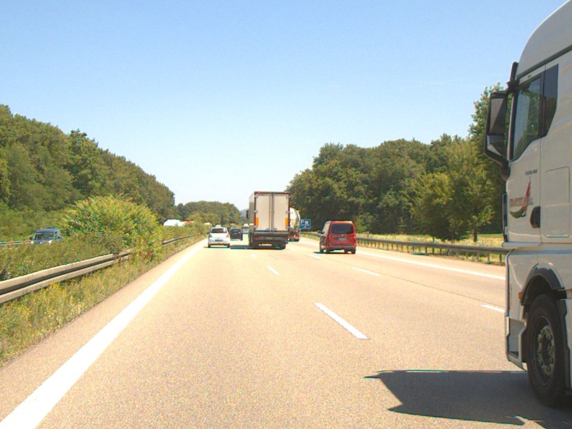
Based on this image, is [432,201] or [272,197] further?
[432,201]

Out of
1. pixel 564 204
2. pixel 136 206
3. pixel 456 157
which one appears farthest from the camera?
pixel 456 157

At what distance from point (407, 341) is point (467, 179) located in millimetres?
58405

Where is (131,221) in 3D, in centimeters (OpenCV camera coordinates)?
(-578, 24, 3355)

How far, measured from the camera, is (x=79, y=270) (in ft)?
64.7

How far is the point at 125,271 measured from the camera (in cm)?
2688

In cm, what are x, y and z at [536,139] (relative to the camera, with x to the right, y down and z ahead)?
(226, -64, 833)

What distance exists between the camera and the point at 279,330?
532 inches

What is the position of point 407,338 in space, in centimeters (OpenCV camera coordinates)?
(171, 166, 1283)

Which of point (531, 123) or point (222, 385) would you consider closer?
point (531, 123)

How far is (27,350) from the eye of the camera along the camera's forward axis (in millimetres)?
11001

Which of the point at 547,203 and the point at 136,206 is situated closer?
the point at 547,203

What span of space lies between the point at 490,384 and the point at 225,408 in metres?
2.82

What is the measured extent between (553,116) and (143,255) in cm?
2598

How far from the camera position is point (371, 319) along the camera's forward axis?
15.3 m

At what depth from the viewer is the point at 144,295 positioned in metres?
19.4

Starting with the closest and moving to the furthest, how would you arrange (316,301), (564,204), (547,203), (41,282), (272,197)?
(564,204), (547,203), (41,282), (316,301), (272,197)

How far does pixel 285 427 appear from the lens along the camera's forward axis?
7045 millimetres

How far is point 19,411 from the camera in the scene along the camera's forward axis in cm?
728

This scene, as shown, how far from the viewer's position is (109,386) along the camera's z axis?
27.9 feet

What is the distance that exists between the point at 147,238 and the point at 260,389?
26983 mm

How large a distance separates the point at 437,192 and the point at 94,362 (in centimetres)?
6944

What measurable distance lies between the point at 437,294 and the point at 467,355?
10.3 meters
